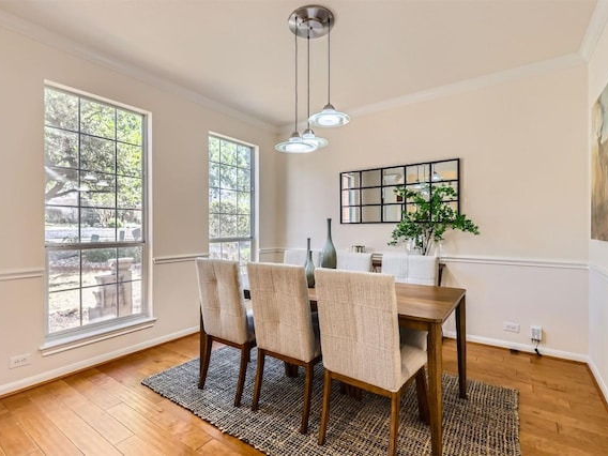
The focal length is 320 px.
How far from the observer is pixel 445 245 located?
11.4 feet

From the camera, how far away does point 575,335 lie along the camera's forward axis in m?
2.87

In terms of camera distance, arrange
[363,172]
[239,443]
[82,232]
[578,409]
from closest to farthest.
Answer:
[239,443], [578,409], [82,232], [363,172]

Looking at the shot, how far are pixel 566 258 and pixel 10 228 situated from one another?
4.54 m

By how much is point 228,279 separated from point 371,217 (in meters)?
2.27

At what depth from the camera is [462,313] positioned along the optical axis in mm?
2197

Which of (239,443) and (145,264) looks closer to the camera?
(239,443)

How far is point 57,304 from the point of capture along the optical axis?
2.59 meters

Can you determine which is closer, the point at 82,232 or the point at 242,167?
the point at 82,232

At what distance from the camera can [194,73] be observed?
122 inches

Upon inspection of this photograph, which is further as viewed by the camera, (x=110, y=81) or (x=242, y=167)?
(x=242, y=167)

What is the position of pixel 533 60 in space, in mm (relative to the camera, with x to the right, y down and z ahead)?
(2057, -1503, 2902)

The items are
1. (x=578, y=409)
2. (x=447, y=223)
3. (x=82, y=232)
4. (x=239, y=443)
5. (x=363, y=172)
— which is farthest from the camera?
(x=363, y=172)

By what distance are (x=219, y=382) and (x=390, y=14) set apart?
296cm

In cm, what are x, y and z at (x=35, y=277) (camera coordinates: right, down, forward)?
(-205, 38, 239)

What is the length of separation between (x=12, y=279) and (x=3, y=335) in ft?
1.29

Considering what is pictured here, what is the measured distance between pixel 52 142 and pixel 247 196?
90.2 inches

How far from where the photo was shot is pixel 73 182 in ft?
8.77

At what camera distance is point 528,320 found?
307cm

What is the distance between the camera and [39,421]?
194 cm

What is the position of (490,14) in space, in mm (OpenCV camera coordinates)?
(1298, -1486, 2245)

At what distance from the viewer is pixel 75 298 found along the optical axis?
8.85ft

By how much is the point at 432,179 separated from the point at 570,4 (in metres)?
1.69
